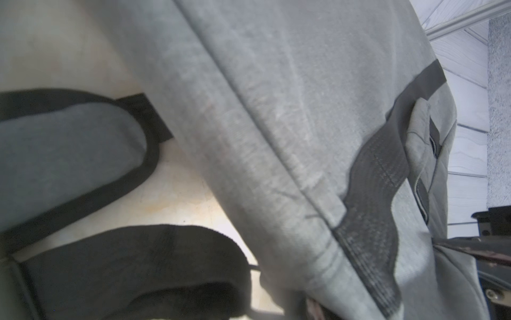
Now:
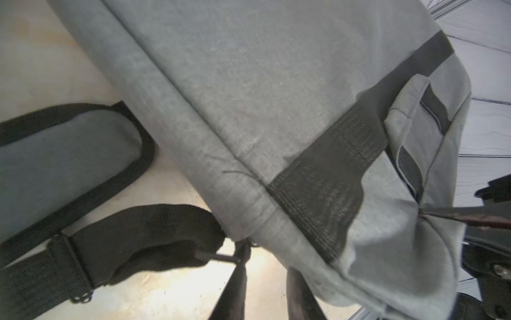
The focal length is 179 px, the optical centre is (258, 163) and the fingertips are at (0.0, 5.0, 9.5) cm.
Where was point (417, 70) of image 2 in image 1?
[419, 94]
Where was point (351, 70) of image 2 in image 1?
[378, 89]
